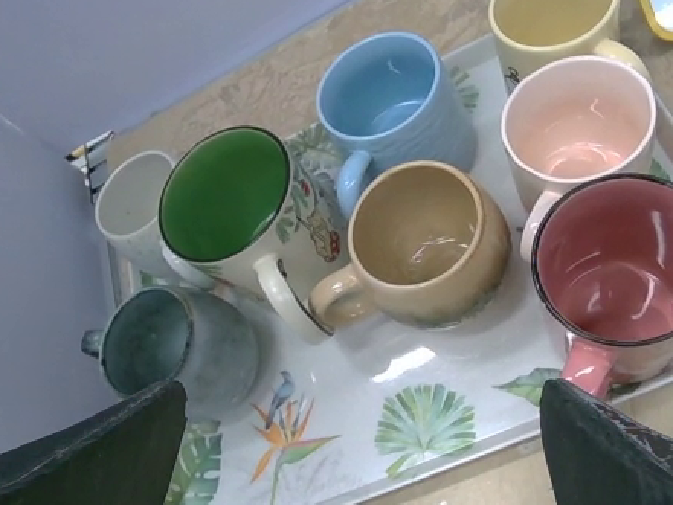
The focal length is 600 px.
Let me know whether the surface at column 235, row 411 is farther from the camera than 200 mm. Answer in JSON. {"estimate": true}
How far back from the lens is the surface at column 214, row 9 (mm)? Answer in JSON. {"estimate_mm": 597}
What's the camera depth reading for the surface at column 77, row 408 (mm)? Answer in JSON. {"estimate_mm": 514}
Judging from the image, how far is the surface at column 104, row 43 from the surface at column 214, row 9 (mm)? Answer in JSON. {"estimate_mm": 109}
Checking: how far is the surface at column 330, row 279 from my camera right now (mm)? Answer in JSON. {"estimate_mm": 376}
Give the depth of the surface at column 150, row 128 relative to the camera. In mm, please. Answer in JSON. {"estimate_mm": 647}
